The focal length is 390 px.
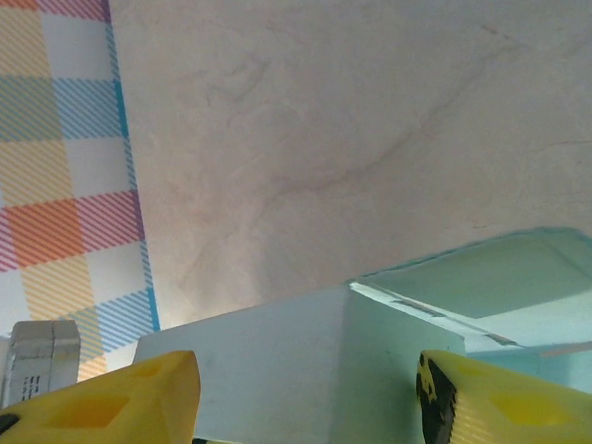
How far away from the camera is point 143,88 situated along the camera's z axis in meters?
0.527

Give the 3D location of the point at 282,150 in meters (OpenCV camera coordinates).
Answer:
(-0.012, -0.065, 0.360)

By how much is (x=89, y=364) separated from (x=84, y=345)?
3.5 cm

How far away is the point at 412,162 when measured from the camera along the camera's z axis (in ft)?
0.889

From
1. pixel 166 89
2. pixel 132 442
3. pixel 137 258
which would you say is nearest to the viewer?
pixel 132 442

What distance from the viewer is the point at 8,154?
53.7cm

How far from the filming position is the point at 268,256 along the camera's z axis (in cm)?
40.6

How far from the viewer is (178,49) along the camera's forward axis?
450 mm

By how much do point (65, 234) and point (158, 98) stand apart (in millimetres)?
263

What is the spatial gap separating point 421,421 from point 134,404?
68 mm

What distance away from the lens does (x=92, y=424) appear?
0.074 m

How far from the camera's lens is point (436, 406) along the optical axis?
8.0 cm

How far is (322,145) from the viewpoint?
1.068 feet

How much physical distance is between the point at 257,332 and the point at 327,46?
253mm

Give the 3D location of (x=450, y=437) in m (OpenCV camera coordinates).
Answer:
(0.029, 0.041, 0.073)

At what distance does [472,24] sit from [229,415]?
0.239 meters

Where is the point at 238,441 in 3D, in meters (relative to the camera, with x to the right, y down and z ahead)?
(-0.015, 0.058, 0.103)

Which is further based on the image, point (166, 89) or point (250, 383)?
point (166, 89)

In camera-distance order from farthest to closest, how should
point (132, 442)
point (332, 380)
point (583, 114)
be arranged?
1. point (583, 114)
2. point (332, 380)
3. point (132, 442)

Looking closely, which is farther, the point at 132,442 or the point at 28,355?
the point at 28,355

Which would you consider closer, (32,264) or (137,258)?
(32,264)

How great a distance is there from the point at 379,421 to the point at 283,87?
0.999 feet

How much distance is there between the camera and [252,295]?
43.9 centimetres
